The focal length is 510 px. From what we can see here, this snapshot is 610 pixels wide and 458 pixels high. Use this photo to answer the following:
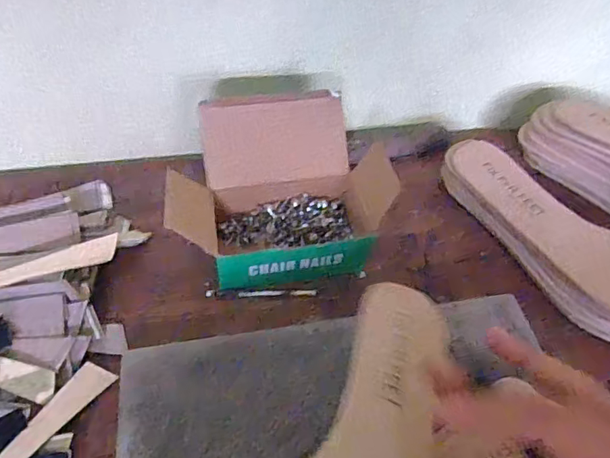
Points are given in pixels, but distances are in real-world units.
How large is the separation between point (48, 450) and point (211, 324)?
0.436ft

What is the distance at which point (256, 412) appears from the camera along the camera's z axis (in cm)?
32.1

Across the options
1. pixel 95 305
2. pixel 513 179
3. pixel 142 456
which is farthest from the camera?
pixel 513 179

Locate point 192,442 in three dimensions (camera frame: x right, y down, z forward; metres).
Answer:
(-0.070, 0.132, 0.311)

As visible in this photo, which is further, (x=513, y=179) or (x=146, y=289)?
(x=513, y=179)

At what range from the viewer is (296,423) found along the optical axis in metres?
0.32

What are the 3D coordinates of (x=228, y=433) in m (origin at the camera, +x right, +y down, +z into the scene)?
(-0.048, 0.127, 0.314)

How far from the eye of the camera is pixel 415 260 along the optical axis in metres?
0.44

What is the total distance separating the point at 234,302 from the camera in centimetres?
39.6

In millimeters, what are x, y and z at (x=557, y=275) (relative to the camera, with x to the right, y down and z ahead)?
(192, 35, 395)

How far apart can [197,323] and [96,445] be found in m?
0.11

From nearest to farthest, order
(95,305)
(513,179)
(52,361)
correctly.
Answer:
(52,361), (95,305), (513,179)

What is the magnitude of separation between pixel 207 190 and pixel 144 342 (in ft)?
0.41

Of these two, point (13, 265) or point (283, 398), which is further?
point (13, 265)

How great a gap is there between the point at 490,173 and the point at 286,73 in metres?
0.20

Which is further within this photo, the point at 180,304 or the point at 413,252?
the point at 413,252

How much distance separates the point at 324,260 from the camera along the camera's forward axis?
394mm

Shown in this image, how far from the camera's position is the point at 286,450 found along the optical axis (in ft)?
1.02

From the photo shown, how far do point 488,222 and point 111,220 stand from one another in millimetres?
324

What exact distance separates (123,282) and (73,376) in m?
0.09

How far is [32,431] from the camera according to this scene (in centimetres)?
30.6

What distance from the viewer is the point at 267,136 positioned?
0.41 m

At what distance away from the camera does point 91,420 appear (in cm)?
32.5
